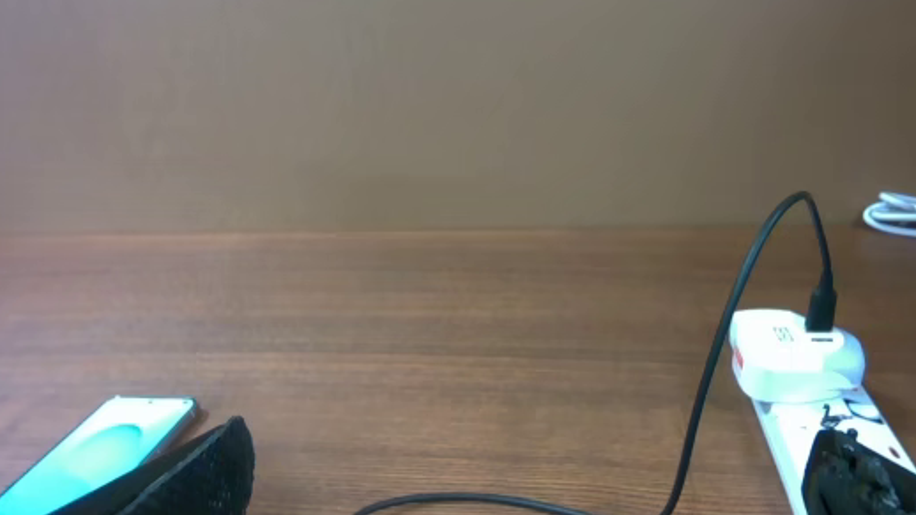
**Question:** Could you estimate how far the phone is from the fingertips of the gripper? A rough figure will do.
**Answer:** 38cm.

